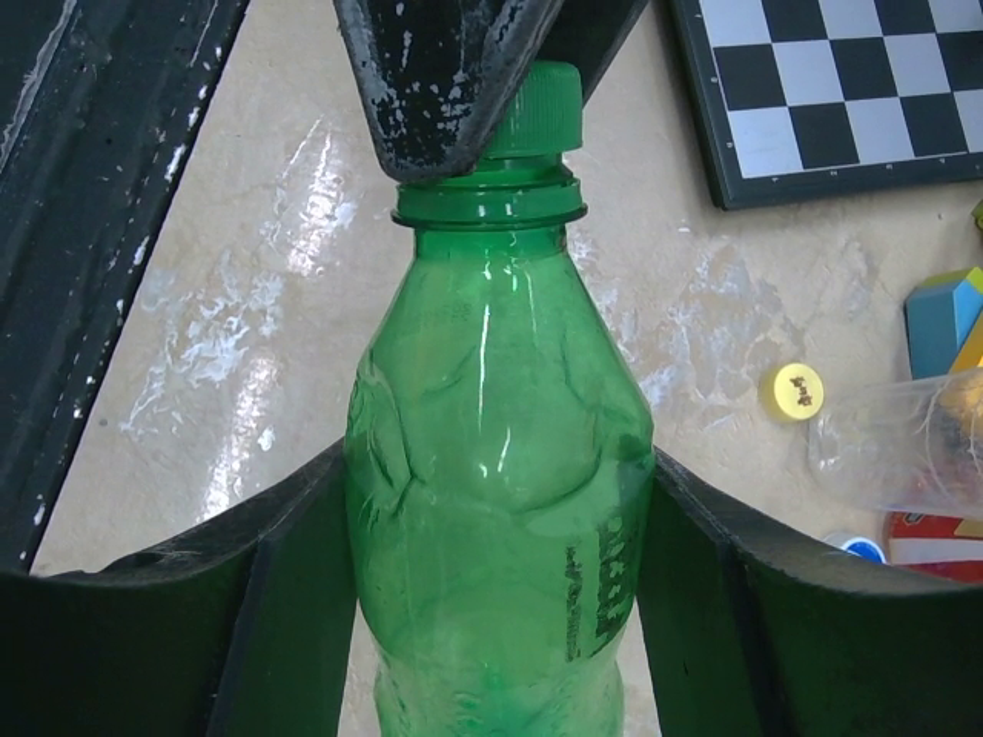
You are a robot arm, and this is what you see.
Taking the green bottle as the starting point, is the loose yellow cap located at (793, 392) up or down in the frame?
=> Up.
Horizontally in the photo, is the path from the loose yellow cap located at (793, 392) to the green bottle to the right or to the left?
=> Left.
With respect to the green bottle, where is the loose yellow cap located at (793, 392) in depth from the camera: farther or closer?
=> Farther.
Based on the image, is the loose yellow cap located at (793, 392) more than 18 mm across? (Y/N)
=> Y.
